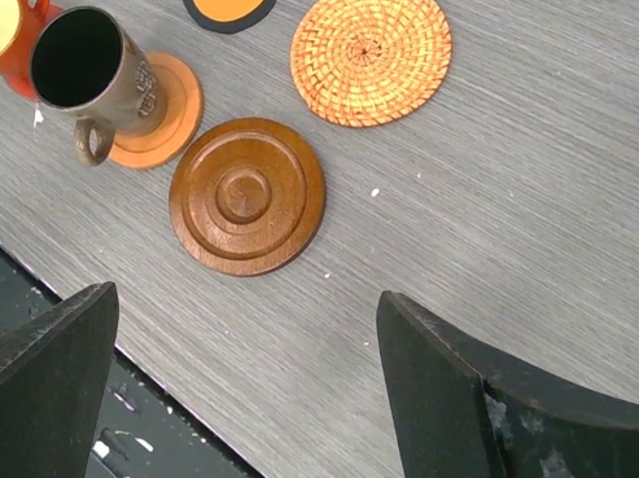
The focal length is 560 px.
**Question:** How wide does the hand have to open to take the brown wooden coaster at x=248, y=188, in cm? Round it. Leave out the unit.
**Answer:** 11

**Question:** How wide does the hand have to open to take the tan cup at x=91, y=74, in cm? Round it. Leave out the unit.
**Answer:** 6

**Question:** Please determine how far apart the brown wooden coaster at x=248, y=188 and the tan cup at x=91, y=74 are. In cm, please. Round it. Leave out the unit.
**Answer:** 13

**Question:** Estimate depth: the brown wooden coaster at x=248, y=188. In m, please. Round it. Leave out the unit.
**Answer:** 0.38

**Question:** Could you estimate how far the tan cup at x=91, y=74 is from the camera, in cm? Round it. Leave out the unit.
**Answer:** 38

